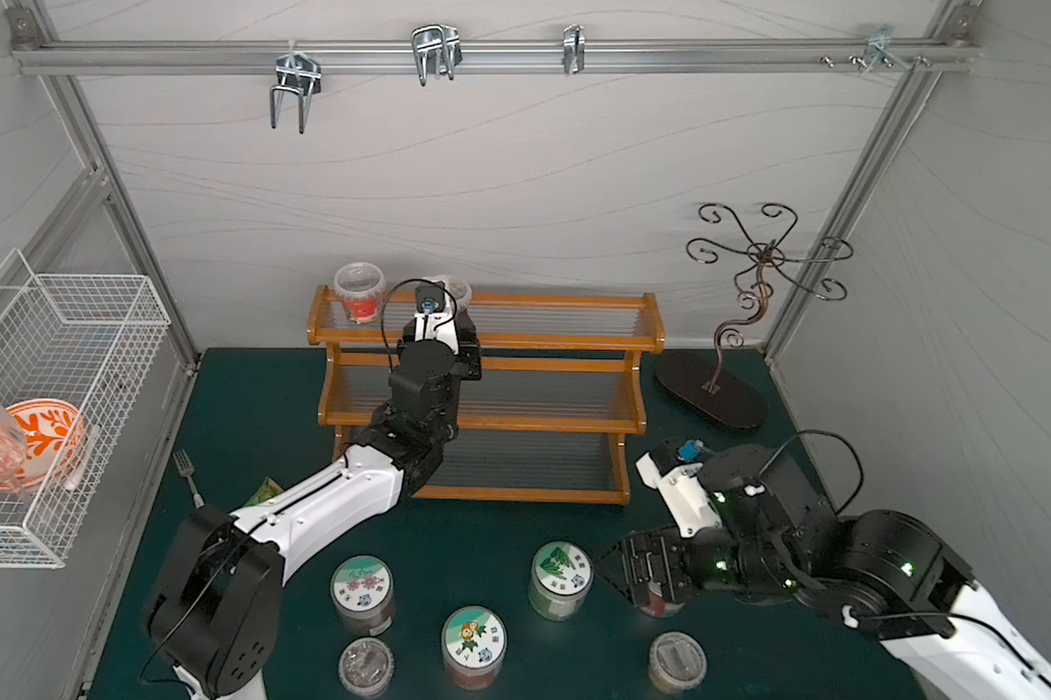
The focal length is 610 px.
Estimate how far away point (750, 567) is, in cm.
50.6
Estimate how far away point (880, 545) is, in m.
0.432
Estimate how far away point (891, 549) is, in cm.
42.8
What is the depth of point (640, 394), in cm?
94.8
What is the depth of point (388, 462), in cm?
63.2
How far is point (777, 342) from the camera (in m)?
1.238
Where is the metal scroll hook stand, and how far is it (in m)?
(754, 284), 0.862 m
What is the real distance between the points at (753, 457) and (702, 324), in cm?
76.6
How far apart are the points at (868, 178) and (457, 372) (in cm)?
79.1
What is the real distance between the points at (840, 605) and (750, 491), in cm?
9.4
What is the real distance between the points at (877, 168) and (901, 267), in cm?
16.5
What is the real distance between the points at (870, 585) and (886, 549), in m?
0.032
